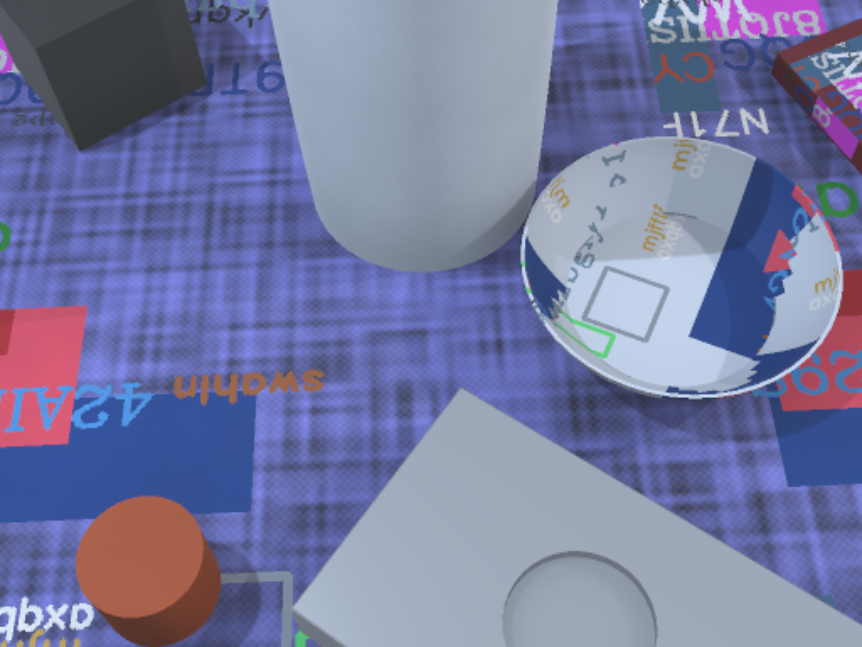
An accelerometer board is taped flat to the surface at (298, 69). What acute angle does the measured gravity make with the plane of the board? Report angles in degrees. 1
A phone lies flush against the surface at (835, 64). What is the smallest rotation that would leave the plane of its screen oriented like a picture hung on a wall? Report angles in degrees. 90
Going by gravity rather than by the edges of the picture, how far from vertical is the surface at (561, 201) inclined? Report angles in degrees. 30
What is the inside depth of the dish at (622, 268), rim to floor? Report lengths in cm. 2.1
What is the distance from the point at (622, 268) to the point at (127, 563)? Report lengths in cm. 17.8
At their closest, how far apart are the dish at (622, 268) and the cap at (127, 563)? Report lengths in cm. 11.4
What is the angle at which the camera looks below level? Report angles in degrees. 58
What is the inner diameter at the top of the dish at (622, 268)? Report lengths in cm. 9.4
